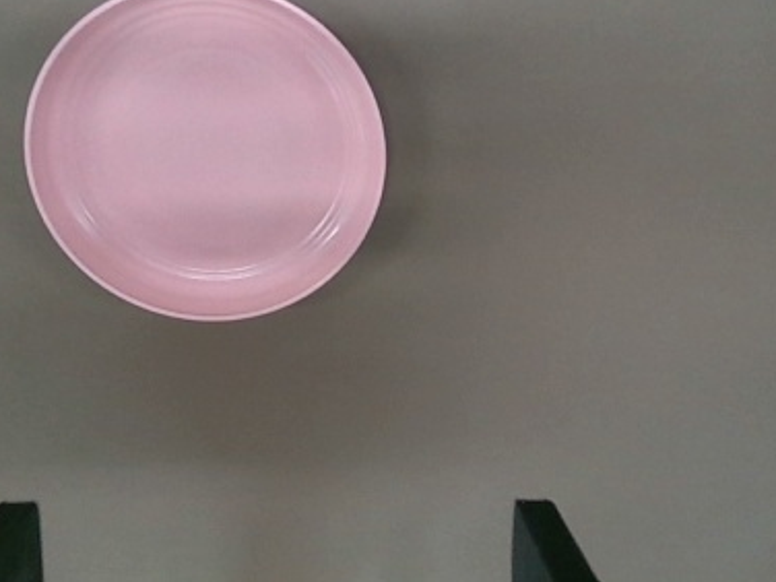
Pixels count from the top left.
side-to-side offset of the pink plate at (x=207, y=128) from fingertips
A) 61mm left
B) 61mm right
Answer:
A)
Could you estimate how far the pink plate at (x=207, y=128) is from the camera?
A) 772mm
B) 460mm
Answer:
B)
